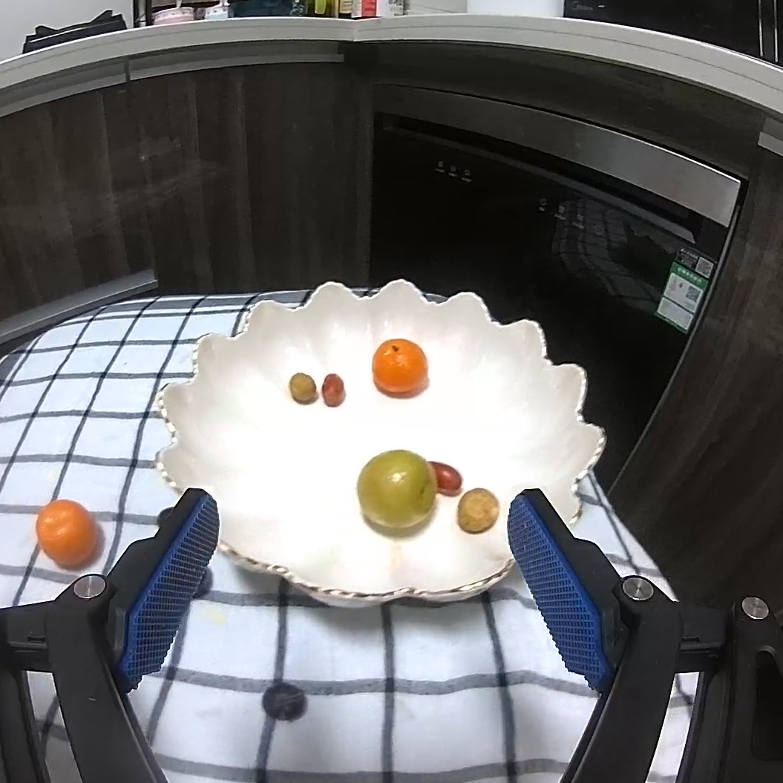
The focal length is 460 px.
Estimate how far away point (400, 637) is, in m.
0.221
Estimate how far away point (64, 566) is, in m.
0.237
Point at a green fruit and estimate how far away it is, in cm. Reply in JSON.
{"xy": [395, 484], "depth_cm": 25.3}
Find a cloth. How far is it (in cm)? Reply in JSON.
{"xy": [453, 712], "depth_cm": 18.3}
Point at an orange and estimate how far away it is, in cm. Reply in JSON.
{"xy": [65, 531], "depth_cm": 22.9}
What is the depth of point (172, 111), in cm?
55.7
